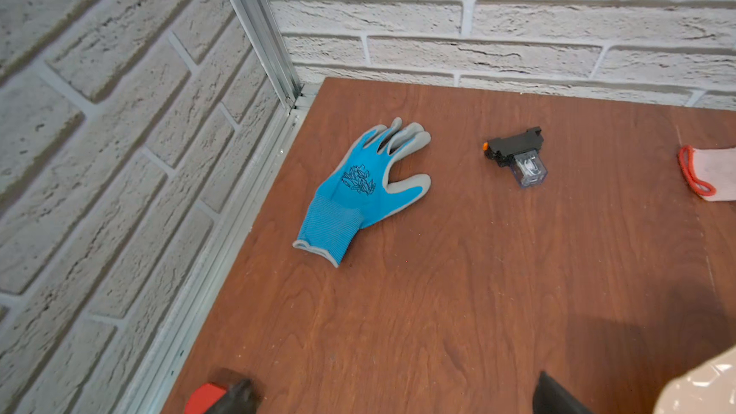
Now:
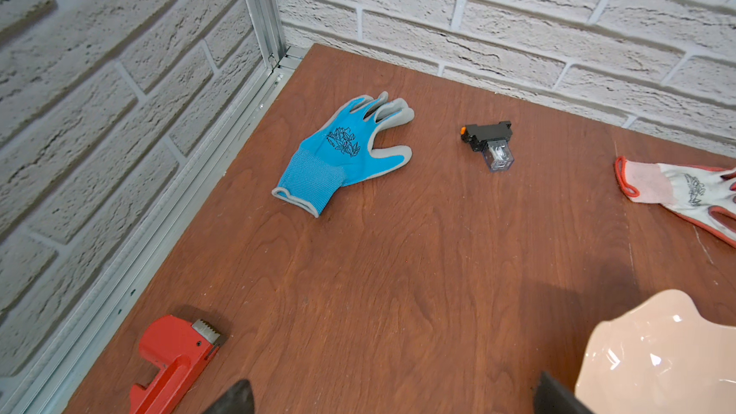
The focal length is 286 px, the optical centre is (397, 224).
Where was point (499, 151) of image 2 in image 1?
[529, 164]
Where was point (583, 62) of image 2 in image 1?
[624, 42]
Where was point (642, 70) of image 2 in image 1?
[706, 36]
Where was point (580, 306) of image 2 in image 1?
[645, 344]
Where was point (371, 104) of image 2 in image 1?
[384, 135]
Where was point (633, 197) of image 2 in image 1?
[707, 195]
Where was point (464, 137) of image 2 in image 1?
[487, 153]
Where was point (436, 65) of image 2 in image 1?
[451, 76]
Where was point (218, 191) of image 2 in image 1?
[246, 248]
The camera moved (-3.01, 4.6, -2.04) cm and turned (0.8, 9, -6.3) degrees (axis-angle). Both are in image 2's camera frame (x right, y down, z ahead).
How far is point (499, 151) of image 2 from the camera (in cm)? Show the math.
In image 1: (529, 164)
Lens distortion: small
Corrected for the turn = (529, 164) rotated by (-0.8, -9, 6.3) degrees = (483, 183)
Shift in y = 183 − 151 = 32 px
Pixels from centre = 183 − 224 = -41 px
Depth = (focal length × move down − pixels from centre × move ahead) ÷ shift = (286 × 4.6 − (-41) × (-2.04)) ÷ 32 = (1315.6 − 83.64) ÷ 32 = 1231.96 ÷ 32 = 38.5 cm
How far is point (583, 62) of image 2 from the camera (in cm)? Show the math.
In image 1: (624, 42)
Lens distortion: small, but non-square pixels can throw off triangulation
Depth ≈ 43.6 cm
